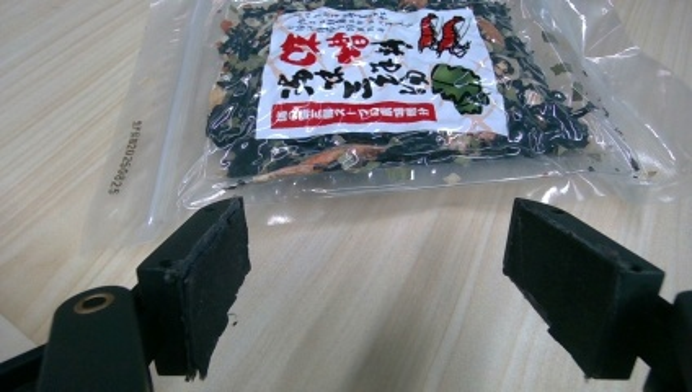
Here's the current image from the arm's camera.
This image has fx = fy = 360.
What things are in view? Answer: A food packet, a table, gripper fingers
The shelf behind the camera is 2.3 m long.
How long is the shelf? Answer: 2.3 m
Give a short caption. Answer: Gripper facing a packet of dried food
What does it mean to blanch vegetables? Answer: Boil briefly, then cool in ice water
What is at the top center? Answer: It is a clear plastic packet of dark dried food with a white label.
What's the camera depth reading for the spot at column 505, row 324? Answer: Roughly 13.7 cm from the viewpoint.
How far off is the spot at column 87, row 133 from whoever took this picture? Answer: 19.1 cm, roughly.
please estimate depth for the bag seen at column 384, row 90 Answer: Close to 17.9 cm.
